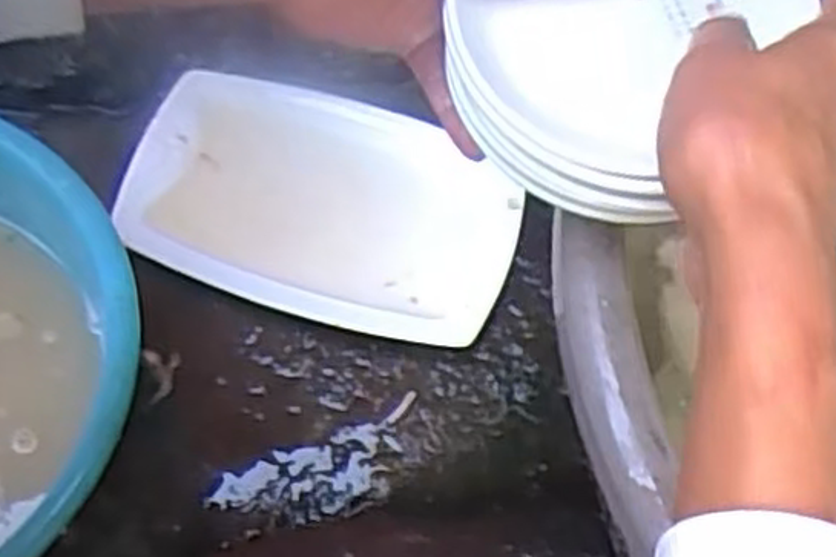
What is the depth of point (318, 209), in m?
0.839
